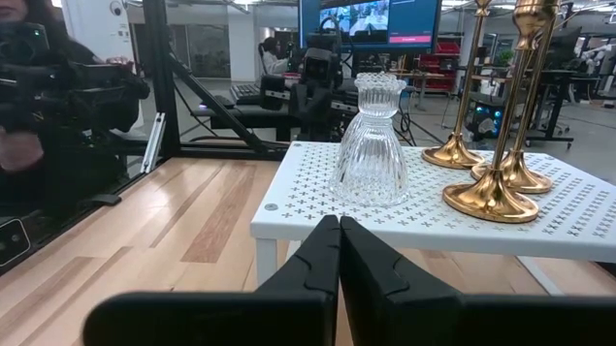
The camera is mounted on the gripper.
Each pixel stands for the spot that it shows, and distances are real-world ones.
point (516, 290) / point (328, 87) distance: 40.4 centimetres
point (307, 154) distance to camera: 35.9 centimetres
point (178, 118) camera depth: 75.9 centimetres
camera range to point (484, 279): 37.1 centimetres
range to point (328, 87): 56.0 centimetres
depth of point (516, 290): 35.6 centimetres
